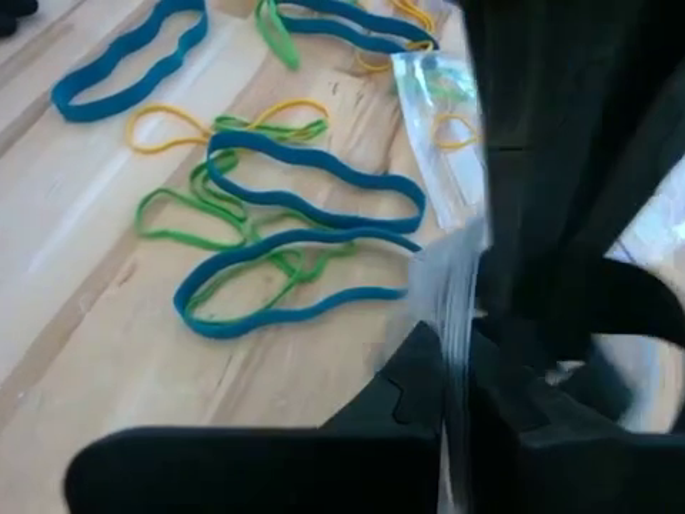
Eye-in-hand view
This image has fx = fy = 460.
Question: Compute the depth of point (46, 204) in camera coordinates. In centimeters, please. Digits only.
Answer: 31.5

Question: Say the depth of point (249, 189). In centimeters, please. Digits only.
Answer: 33.0

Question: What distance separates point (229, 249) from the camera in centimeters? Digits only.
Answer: 30.4

